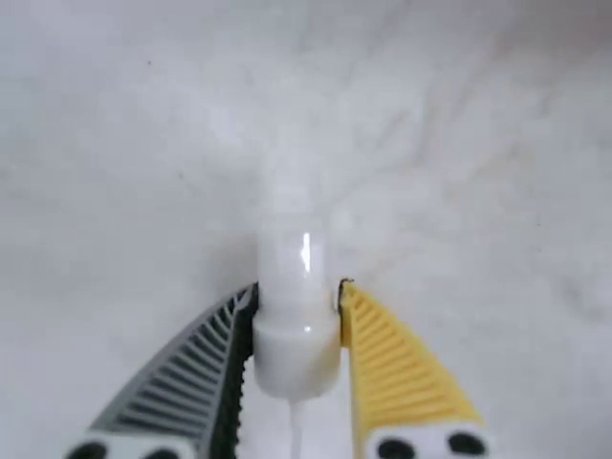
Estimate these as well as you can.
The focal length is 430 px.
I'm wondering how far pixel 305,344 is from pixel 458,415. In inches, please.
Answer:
about 1.6 in
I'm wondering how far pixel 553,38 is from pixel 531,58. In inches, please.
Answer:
about 0.3 in
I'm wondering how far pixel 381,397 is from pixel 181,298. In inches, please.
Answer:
about 3.0 in
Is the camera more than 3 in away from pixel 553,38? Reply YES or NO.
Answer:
YES
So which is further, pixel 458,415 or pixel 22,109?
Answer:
pixel 22,109
